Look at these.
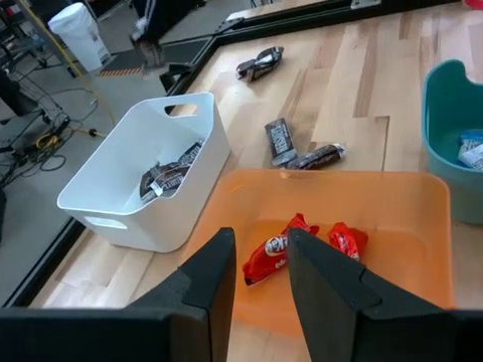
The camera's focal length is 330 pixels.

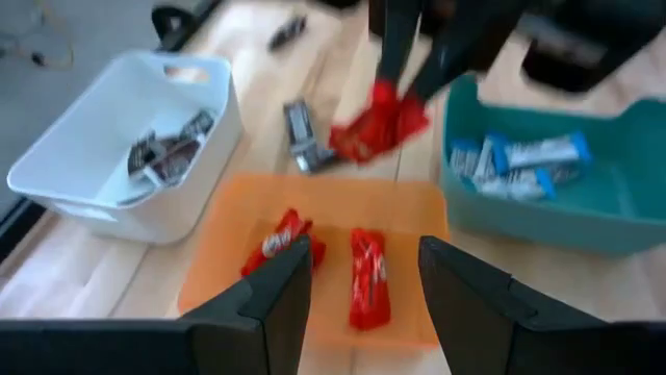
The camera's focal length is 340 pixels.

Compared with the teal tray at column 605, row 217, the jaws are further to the left in the image.
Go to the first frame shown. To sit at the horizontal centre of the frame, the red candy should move left.
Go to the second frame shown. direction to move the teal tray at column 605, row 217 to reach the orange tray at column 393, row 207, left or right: left
